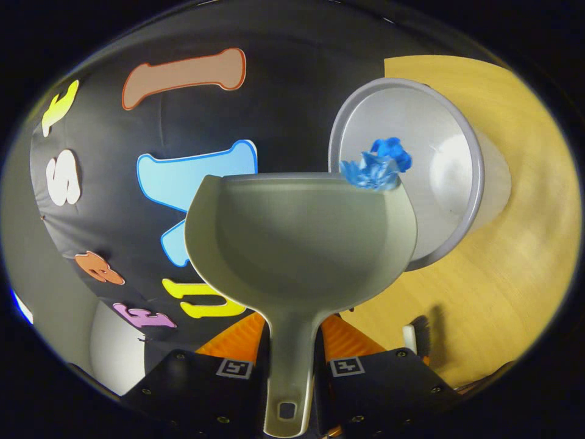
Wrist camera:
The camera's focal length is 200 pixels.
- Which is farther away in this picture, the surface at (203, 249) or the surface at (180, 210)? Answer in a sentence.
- I'd go with the surface at (180, 210).
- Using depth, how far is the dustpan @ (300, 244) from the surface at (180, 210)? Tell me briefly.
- Around 40.9 cm, point to point.
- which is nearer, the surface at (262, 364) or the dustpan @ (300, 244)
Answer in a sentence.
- That would be the surface at (262, 364).
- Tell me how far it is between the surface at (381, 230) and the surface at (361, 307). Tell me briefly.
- 75.3 cm or so.
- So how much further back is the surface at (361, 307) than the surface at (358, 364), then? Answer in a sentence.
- The gap is 68.3 cm.
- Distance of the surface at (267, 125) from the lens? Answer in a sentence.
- The depth is 39.0 cm.
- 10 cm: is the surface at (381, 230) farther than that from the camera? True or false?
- True
